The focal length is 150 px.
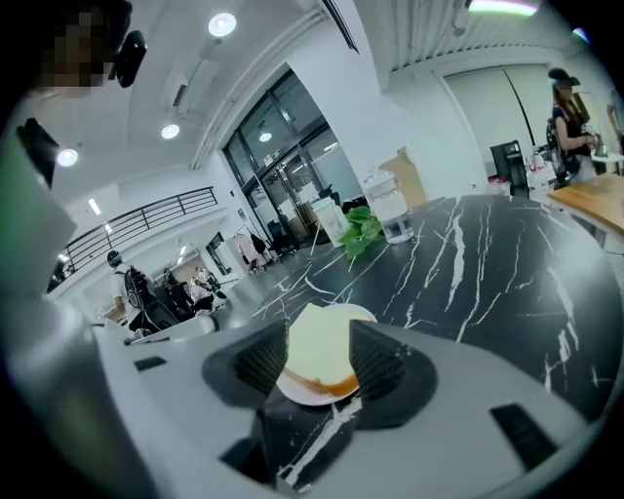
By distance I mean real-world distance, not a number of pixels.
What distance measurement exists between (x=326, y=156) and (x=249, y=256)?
352.5cm

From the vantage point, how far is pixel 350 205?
2.88m

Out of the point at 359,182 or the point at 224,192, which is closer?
the point at 359,182

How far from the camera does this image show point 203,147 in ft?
10.95

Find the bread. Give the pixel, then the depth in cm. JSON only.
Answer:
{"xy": [319, 348], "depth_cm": 18.1}

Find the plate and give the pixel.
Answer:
(298, 392)

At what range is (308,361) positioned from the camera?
0.549 ft

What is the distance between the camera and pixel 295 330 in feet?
0.75

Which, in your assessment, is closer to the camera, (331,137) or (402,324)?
(402,324)

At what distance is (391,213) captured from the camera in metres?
0.33

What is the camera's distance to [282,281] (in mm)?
532

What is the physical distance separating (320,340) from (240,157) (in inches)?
204.70

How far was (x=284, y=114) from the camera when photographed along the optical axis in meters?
2.89

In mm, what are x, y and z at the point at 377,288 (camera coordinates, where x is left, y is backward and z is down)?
(-108, -240, 71)

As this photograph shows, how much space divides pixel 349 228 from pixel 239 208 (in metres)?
4.51

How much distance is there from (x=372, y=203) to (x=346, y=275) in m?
0.19

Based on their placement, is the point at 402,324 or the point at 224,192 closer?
the point at 402,324

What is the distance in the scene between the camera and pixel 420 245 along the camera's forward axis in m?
0.29

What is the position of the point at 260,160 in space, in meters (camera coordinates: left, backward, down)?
(1.582, -3.752, -2.540)
